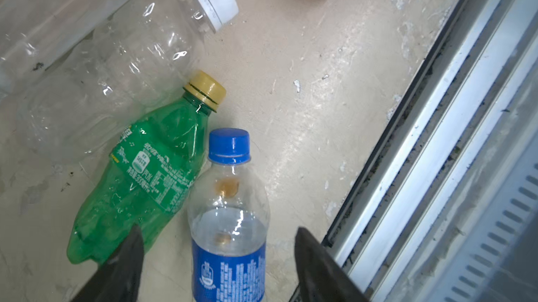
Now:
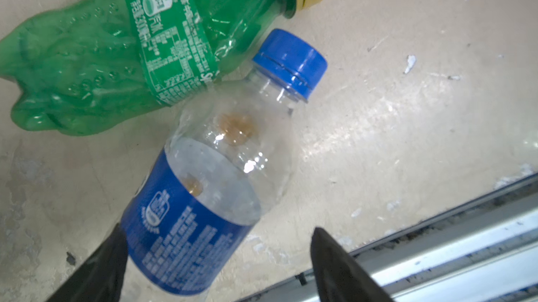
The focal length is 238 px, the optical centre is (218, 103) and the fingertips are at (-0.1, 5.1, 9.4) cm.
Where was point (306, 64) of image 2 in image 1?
[235, 145]
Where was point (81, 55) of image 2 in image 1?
[118, 219]
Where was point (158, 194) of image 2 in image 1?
[203, 266]
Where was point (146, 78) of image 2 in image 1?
[159, 208]
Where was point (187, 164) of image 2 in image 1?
[210, 230]
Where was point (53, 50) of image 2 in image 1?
[100, 227]
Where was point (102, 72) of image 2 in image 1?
[134, 221]
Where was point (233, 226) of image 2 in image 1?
[251, 255]
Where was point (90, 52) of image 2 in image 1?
[121, 214]
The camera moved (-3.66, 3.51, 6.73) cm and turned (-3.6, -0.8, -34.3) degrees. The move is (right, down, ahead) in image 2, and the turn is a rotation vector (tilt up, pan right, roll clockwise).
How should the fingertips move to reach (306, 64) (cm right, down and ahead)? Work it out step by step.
Same point in image 1: (235, 145)
Lens distortion: small
Corrected for the turn = (235, 145) rotated by (3.6, 0.8, 34.3) degrees = (216, 134)
Shift in x = 216 − 306 = -90 px
Pixels from centre = 216 − 218 = -2 px
Depth = (focal length × move right − pixels from centre × move ahead) / shift = (238 × (-3.66) − (-2) × 6.73) / (-90) = (-871.08 − (-13.46)) / (-90) = -857.62 / (-90) = 9.5 cm
Right of the camera = (x − centre x) × depth / focal length = (306 − 218) × 9.5 / 238 = 3.5 cm
Down from the camera = (y − centre y) × depth / focal length = (64 − 103) × 9.5 / 238 = -1.6 cm
From the fingertips = (right, down, depth) − fingertips = (3.5, -1.6, 9.5) − (-0.1, 5.1, 9.4) = (3.6, -6.7, 0.1) cm
Between the fingers? no
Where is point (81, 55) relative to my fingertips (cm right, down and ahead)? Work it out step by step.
Same point in image 1: (118, 219)
Lens distortion: small, but non-square pixels can throw off triangulation
Depth ≈ 11.2 cm
Right of the camera ≈ -6.4 cm
Down from the camera ≈ -2.1 cm
From the fingertips = (right, down, depth) − fingertips = (-6.4, -2.1, 11.2) − (-0.1, 5.1, 9.4) = (-6.3, -7.2, 1.8) cm
Between the fingers? no
